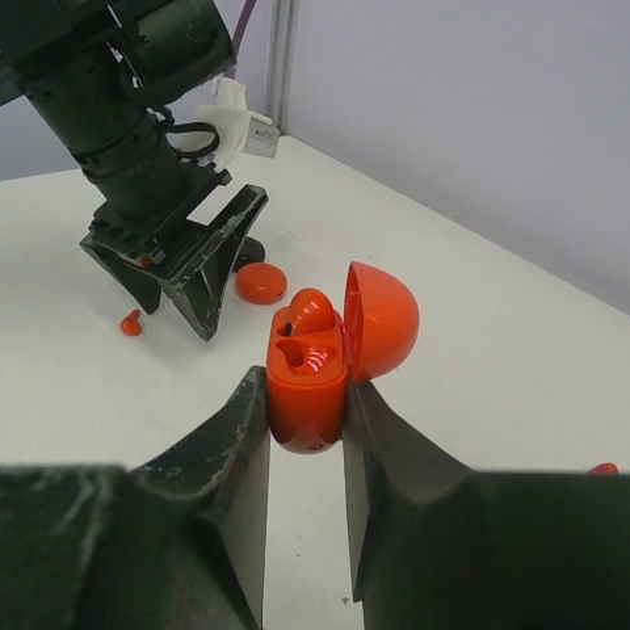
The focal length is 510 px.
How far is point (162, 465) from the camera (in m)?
0.079
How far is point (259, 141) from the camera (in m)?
0.395
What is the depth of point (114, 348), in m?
0.406
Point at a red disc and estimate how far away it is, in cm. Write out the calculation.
Location: (261, 282)
Edge pixels: (236, 283), (286, 283)
Apparent span = 286 - 236 = 50 px
Real span ~ 4.7 cm
Depth = focal length * real span / apparent span = 510 * 4.7 / 50 = 47.9 cm
